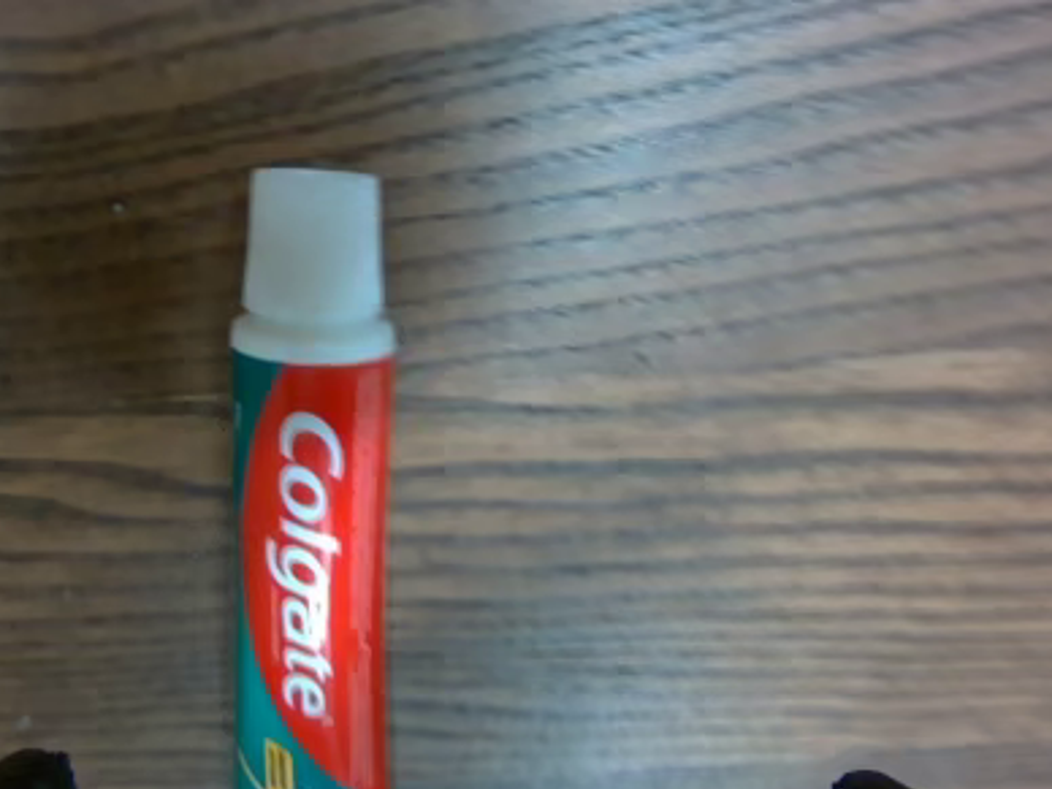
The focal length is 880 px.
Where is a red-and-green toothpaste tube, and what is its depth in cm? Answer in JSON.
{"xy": [315, 337], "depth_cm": 11.1}
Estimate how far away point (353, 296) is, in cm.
11.2
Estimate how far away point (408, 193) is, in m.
0.125
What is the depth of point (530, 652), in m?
0.150
